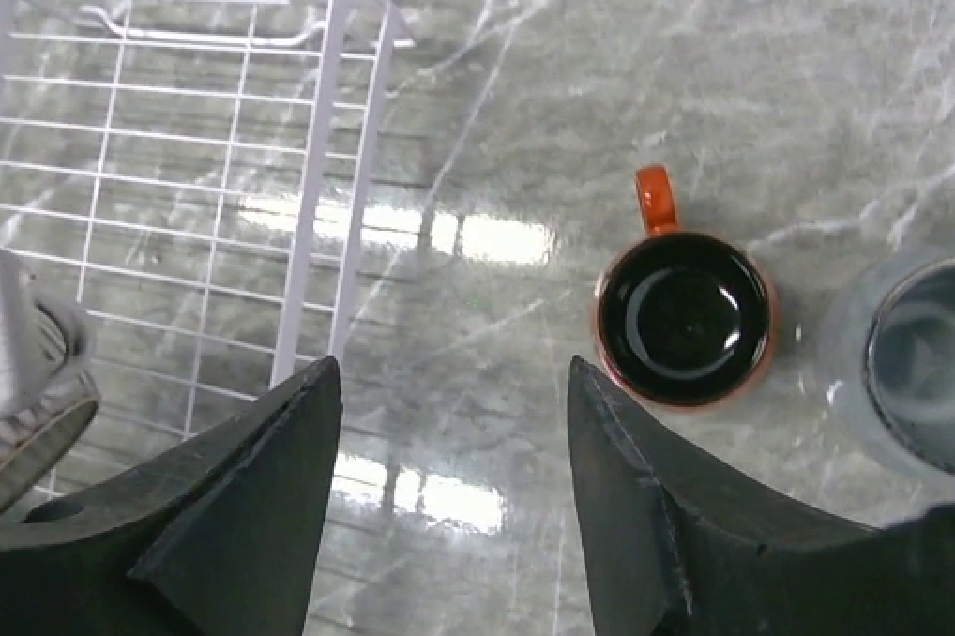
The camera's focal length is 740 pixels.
1. To find the red-brown mug @ x=682, y=318 in a copy of this photo rotated 180 degrees, should you look on the right or left? Format: JSON
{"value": "left"}
2. To hold on to the red-brown mug @ x=682, y=318 for as long as possible while panning, which way should the camera go, right or left? Format: JSON
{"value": "right"}
